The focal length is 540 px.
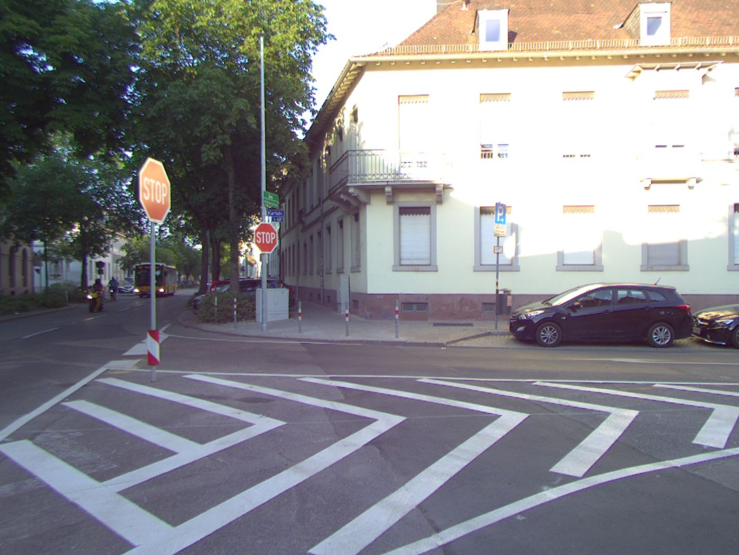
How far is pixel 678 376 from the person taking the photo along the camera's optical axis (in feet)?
26.8

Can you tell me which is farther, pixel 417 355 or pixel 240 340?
pixel 240 340

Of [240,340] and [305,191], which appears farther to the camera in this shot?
[305,191]

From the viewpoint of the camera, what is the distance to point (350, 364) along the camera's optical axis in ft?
31.5

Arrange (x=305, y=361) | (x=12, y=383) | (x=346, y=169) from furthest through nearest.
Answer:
1. (x=346, y=169)
2. (x=305, y=361)
3. (x=12, y=383)

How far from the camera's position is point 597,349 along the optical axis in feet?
38.5

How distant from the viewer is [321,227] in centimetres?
2609

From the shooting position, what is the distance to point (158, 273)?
49.4 meters

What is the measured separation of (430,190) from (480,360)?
8.66m

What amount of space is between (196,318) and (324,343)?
28.0ft

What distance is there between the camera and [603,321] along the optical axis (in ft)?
41.4

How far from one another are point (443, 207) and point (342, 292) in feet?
17.2

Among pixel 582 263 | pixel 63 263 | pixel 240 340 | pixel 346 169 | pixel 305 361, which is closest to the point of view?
pixel 305 361

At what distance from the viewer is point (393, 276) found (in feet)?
58.8

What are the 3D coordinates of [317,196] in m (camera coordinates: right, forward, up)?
(-2.67, 28.02, 4.02)

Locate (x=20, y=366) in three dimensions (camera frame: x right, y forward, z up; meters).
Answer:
(-6.22, 9.89, -1.52)

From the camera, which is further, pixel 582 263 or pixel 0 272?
pixel 0 272

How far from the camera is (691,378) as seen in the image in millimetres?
7913

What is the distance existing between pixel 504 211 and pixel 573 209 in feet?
10.7

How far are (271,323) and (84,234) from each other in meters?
33.9

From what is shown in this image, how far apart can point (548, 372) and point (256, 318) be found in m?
12.5

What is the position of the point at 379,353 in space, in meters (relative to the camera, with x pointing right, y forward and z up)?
(0.22, 11.02, -1.50)

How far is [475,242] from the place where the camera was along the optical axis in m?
17.6
